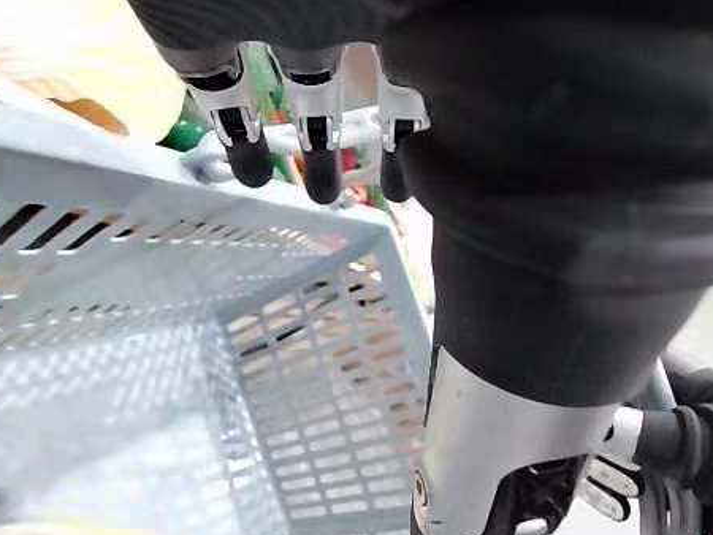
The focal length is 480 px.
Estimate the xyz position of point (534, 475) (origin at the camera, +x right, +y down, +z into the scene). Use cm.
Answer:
(3.5, 4.1, 9.0)

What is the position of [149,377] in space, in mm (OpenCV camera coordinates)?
(-145, 78, 335)

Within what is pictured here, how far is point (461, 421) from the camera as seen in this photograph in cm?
8.5

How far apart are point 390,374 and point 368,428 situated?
4.9cm

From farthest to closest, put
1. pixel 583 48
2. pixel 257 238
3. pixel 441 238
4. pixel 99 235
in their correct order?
pixel 257 238 > pixel 99 235 > pixel 441 238 > pixel 583 48

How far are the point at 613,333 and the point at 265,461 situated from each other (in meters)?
0.376

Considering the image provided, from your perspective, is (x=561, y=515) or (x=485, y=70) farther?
(x=561, y=515)

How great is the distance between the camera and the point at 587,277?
2.37 inches

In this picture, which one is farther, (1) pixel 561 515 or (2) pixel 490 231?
(1) pixel 561 515

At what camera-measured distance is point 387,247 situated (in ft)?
1.173

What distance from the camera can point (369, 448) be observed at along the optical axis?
1.221 ft

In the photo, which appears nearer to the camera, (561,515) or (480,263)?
(480,263)

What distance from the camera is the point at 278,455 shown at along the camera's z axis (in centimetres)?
39.1

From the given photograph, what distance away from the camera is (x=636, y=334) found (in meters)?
0.066

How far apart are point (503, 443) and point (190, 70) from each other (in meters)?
0.099

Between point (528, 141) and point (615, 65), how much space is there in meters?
0.010

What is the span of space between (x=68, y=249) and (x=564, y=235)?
0.157 metres

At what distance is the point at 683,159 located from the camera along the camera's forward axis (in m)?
0.051

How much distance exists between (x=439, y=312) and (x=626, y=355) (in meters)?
0.029

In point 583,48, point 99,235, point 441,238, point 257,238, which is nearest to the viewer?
point 583,48

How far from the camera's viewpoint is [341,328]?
0.375m

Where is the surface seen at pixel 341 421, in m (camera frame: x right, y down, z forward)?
(-0.012, 0.126, 0.379)

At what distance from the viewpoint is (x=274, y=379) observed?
0.394 metres
